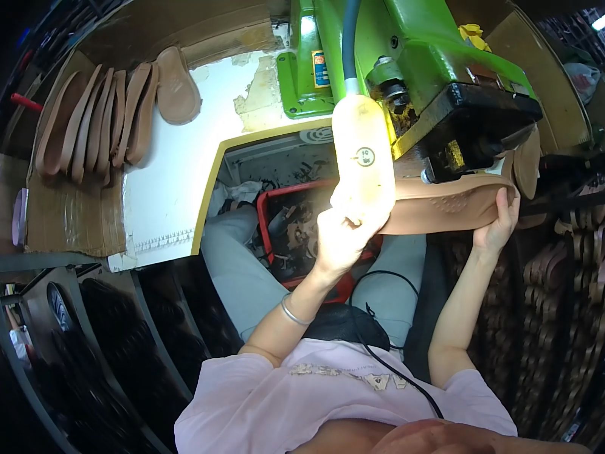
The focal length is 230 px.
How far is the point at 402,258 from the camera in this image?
58.2 cm

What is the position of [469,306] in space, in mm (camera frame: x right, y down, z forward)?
(293, 146, 318)

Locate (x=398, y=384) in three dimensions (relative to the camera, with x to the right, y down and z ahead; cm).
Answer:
(12.4, 21.6, 24.3)

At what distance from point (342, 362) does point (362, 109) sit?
13.58 inches

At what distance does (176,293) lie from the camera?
0.723 m

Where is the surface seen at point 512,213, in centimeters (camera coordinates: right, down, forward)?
(34.7, -2.2, 26.8)

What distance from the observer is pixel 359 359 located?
31.7 centimetres

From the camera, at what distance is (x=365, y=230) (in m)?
0.280

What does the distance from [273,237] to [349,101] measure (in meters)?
0.851

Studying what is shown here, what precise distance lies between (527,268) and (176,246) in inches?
41.11

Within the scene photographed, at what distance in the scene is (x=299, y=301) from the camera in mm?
328

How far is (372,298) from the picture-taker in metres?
0.531

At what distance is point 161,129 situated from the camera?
1.391 feet

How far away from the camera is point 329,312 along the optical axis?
46.3cm

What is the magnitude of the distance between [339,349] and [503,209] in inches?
13.93

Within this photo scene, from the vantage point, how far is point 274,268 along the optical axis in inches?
39.93
